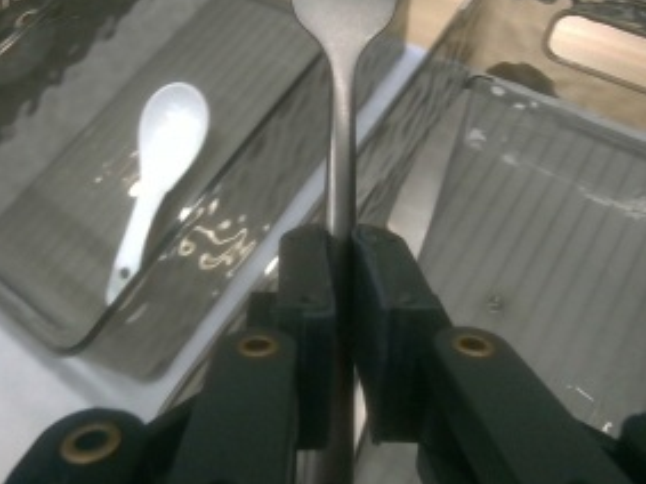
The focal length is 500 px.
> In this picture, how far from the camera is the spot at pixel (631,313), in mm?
241 millimetres or so.
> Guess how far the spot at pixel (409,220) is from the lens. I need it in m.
The spot at pixel (409,220) sits about 0.265 metres away.
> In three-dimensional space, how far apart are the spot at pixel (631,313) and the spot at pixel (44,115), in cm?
~33.1 centimetres
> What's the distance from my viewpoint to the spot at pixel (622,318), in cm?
I'd estimate 24.1 centimetres.
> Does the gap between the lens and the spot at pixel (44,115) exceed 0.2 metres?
yes
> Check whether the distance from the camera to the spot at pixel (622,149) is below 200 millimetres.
no
